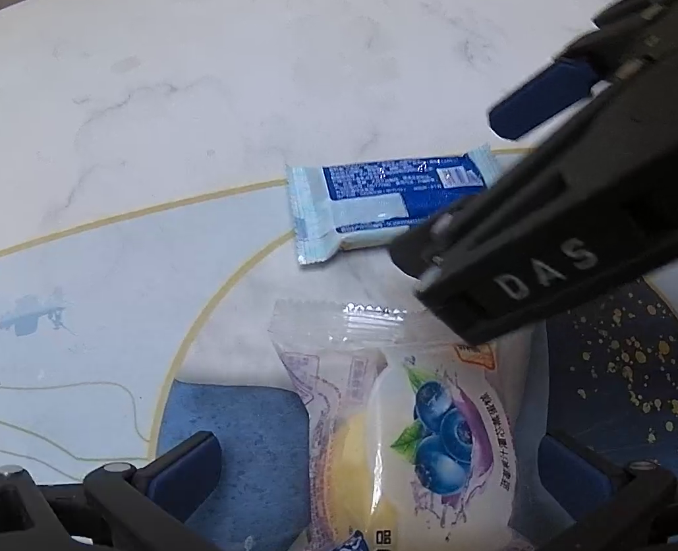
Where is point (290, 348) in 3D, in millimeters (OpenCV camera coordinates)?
(-15, 22, 145)

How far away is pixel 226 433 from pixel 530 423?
0.369 feet

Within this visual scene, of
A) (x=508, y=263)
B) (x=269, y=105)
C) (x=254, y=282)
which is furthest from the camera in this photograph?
(x=269, y=105)

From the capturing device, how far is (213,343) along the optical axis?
0.597 feet

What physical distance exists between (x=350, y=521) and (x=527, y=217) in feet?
0.27

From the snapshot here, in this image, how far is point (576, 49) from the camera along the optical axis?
0.496 ft

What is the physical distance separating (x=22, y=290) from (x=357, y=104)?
0.19 metres

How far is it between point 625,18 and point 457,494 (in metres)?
0.16

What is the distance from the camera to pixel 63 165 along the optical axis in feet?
0.75

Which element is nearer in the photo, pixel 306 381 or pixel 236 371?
pixel 306 381

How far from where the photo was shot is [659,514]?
7.1 centimetres

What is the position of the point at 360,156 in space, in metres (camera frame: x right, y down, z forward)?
(0.010, -0.058, 0.237)

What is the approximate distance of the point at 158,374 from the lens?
6.85 inches

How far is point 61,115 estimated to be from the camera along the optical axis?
25.0 cm

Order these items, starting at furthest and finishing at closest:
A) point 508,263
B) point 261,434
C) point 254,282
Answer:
1. point 254,282
2. point 261,434
3. point 508,263

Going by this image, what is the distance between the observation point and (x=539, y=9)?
1.164 feet

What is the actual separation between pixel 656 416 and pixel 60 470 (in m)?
0.24

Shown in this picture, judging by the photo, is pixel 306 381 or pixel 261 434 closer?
pixel 306 381

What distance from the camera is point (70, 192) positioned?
21.9 cm

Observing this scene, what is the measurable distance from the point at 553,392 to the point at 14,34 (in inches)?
17.88

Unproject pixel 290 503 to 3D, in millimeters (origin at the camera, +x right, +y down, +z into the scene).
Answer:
(-17, 76, 152)

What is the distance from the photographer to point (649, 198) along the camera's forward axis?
6.6 cm

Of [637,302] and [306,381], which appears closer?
[306,381]
